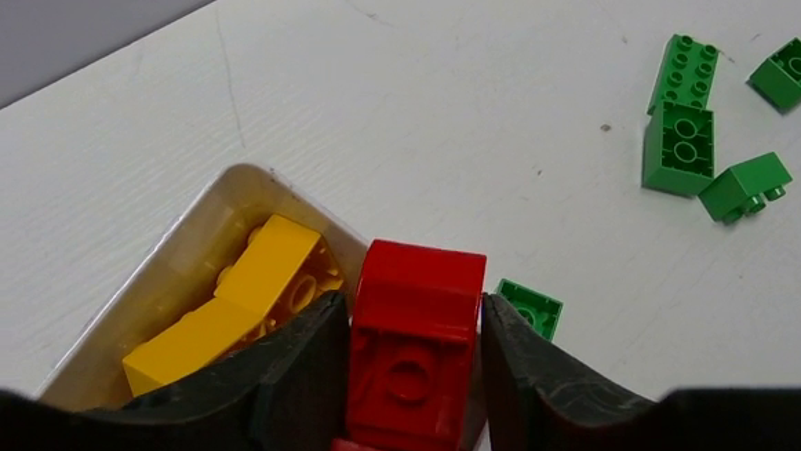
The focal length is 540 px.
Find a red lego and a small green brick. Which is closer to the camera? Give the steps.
Red lego: at (418, 298), depth: about 13.8 cm
Small green brick: at (684, 80), depth: about 33.3 cm
Depths: 13.8 < 33.3
Closer to the camera: red lego
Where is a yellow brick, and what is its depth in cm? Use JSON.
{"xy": [210, 330], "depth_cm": 14.5}
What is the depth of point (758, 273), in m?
0.30
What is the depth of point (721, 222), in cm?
31.0
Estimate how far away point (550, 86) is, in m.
0.33
